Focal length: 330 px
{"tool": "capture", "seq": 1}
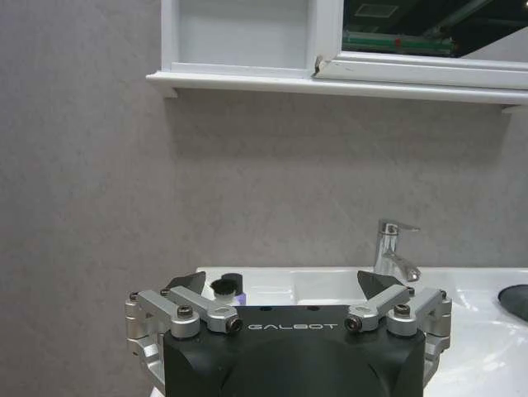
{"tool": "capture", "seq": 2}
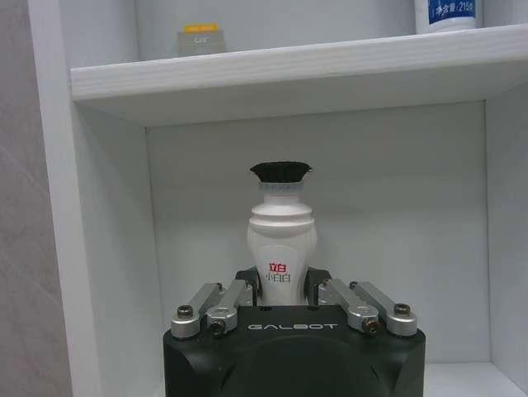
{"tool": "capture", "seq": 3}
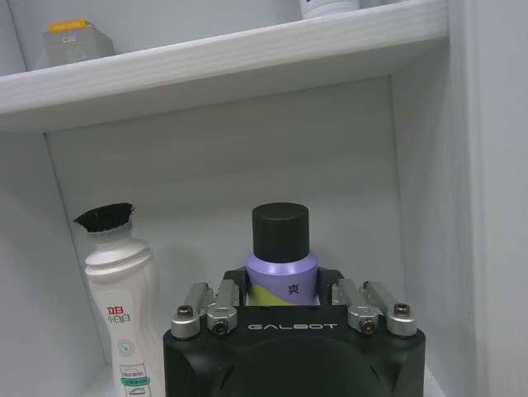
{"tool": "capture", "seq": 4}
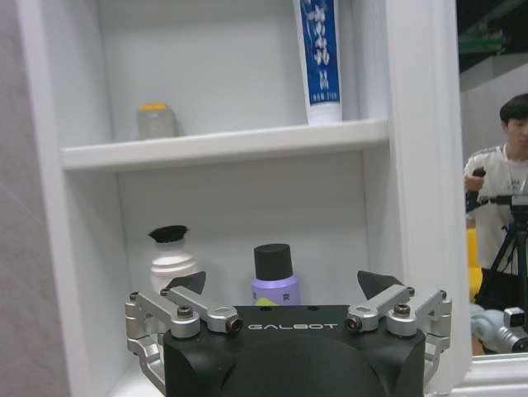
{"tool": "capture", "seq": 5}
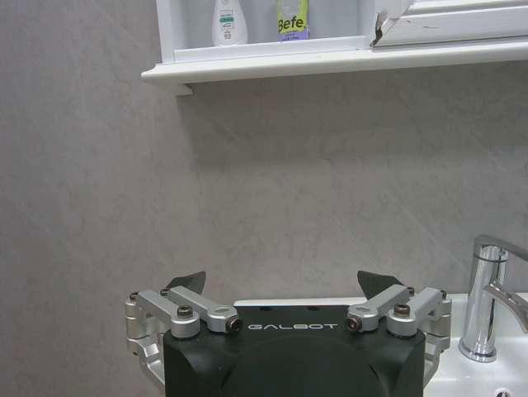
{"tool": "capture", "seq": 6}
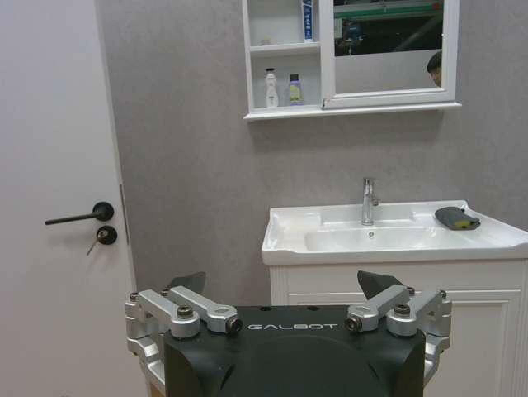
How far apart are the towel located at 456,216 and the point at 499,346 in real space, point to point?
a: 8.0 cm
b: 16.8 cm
a: 8.0 cm
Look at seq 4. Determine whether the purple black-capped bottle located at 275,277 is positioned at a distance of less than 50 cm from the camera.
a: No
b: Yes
b: Yes
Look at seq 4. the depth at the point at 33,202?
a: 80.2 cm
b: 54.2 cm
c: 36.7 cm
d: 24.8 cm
c: 36.7 cm
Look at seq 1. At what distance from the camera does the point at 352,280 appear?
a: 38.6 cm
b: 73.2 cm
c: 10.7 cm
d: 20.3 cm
b: 73.2 cm
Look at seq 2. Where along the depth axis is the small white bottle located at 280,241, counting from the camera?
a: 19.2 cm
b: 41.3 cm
a: 19.2 cm
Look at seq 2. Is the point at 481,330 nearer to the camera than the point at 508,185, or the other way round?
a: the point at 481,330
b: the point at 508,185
b: the point at 508,185
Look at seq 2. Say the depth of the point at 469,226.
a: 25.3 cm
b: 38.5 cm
a: 25.3 cm
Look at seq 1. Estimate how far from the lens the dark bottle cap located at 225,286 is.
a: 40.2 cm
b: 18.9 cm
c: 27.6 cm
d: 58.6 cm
a: 40.2 cm
